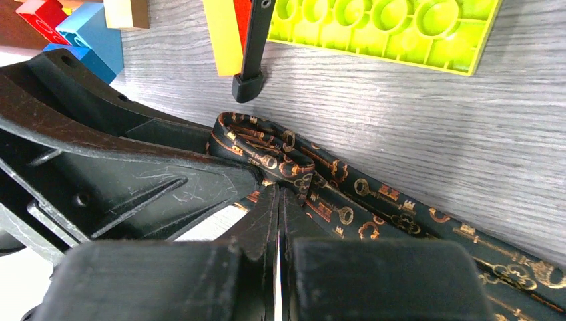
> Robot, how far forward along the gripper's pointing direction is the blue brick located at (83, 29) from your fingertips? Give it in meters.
~0.150 m
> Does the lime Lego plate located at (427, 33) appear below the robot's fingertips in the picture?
no
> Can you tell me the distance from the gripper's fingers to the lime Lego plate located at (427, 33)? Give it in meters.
~0.095 m
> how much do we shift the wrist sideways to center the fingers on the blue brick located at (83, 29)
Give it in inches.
left: 6.4 in
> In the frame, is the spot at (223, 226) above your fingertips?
no
